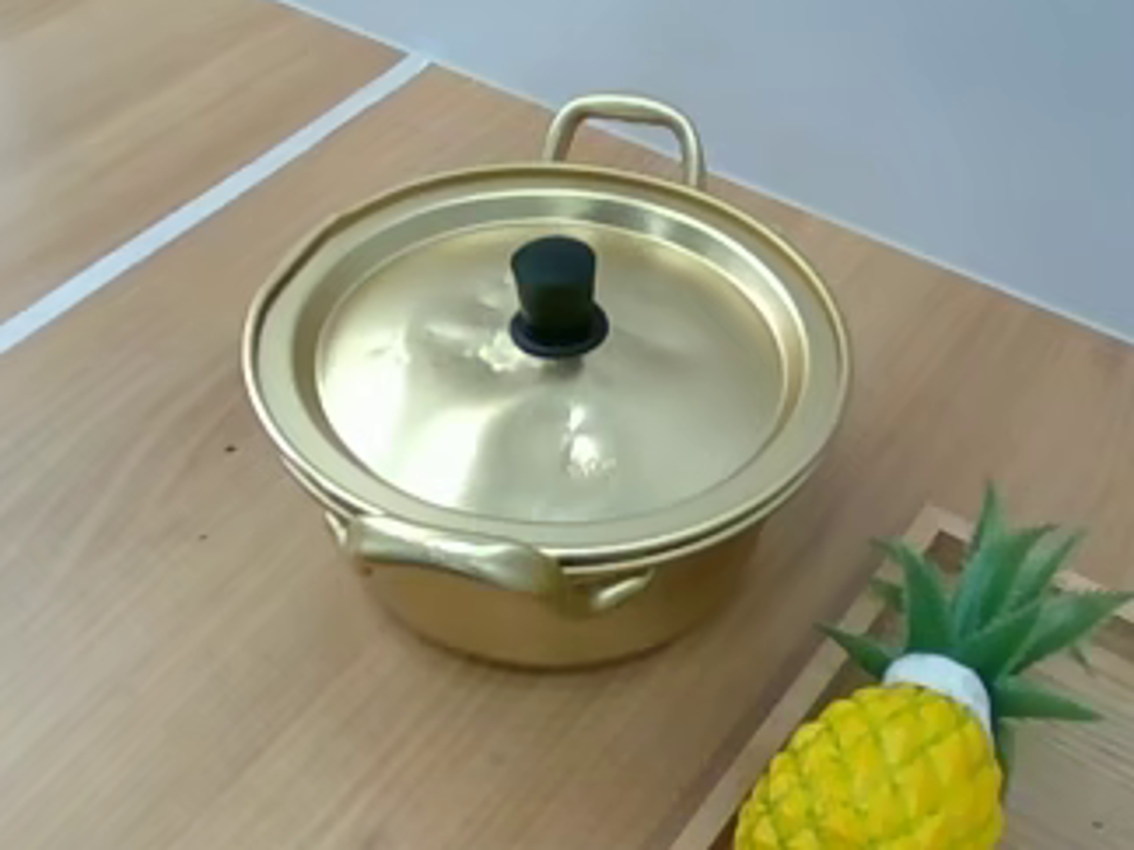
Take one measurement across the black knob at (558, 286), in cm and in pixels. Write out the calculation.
Physical span ≈ 3.3 cm
Edges: (558, 236), (558, 358)
Span in the image = 358 − 236 = 122 px
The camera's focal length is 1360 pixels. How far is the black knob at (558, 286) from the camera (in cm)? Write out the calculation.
Depth = focal length × physical span ÷ span in the image = 1360 × 3.3 ÷ 122 = 36.8 cm
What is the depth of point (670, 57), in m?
0.548
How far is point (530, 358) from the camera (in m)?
0.376
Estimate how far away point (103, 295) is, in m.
0.503
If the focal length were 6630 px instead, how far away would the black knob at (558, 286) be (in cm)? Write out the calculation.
Depth = focal length × physical span ÷ span in the image = 6630 × 3.3 ÷ 122 = 179.3 cm
